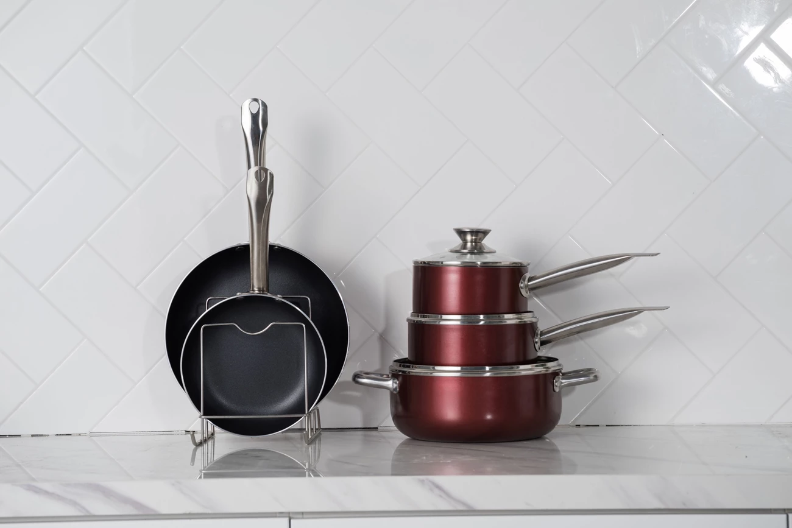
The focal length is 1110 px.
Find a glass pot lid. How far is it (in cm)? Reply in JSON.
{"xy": [470, 252], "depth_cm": 154.8}
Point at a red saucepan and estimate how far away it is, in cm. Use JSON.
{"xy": [495, 335], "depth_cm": 152.2}
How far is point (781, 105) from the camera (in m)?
1.717
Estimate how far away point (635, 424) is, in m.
1.702
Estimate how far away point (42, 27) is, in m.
1.671
